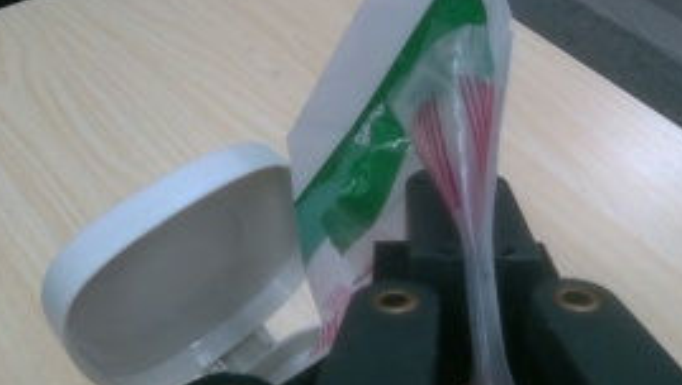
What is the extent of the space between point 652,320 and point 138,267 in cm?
29.0

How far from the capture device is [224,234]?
0.509 feet

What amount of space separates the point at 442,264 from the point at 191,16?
1.370 ft

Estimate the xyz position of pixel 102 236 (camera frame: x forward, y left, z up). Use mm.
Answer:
(129, 52, -10)

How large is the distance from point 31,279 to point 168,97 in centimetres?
14.6

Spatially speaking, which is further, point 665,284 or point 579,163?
point 579,163

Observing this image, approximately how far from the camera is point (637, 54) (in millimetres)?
1340

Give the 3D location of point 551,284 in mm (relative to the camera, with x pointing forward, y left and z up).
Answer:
(71, -28, -12)

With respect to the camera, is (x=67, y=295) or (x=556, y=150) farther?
(x=556, y=150)

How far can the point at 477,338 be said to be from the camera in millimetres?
76

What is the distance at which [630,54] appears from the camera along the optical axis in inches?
52.71

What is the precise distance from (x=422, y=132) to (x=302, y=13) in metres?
0.38

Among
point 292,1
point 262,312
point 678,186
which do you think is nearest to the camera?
point 262,312

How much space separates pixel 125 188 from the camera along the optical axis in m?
0.35

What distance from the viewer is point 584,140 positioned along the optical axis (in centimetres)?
38.3

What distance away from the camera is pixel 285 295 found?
19.3 centimetres

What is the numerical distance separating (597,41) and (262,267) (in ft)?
4.69

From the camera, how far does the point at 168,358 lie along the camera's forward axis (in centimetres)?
17.5

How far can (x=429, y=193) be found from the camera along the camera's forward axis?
9.9 cm

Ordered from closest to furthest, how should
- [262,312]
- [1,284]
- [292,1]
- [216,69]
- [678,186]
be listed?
[262,312] < [1,284] < [678,186] < [216,69] < [292,1]

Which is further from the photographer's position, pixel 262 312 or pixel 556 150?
pixel 556 150

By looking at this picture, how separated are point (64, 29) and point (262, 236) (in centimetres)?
34.8

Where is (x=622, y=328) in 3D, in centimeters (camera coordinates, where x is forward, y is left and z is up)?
(6.2, -3.3, -1.6)
